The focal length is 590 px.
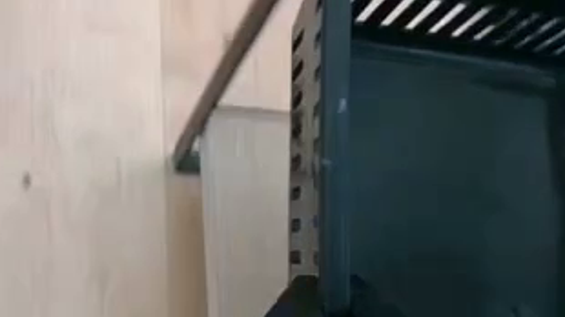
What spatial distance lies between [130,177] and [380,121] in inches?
4.41

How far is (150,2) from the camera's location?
0.922 ft

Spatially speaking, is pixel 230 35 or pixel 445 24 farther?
pixel 230 35

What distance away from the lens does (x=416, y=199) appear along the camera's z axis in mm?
186

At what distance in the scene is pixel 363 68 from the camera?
18.7cm

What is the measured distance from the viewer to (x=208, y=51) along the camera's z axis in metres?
0.283

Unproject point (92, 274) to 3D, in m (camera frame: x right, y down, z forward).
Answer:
(-0.074, 0.045, 0.223)

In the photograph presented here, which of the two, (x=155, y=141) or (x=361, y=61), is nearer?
(x=361, y=61)

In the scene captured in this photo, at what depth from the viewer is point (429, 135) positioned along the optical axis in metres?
0.191

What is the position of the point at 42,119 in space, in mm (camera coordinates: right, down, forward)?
(-98, -16, 240)

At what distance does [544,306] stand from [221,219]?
11.2 centimetres

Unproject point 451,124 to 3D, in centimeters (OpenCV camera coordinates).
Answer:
(5.4, -1.1, 19.4)

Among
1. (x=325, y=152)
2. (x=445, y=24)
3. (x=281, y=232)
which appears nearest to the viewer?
(x=325, y=152)

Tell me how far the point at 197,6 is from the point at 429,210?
0.536ft

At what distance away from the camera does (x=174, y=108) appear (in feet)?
0.869

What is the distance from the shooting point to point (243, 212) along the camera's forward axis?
208mm

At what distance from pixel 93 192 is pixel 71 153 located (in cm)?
1.8

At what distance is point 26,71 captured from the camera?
245 mm

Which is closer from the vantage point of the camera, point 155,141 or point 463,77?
point 463,77

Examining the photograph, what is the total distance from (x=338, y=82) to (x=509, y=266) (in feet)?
0.399

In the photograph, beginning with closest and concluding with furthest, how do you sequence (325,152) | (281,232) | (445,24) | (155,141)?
(325,152)
(445,24)
(281,232)
(155,141)

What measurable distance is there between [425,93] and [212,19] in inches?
5.33

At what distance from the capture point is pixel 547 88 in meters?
0.209
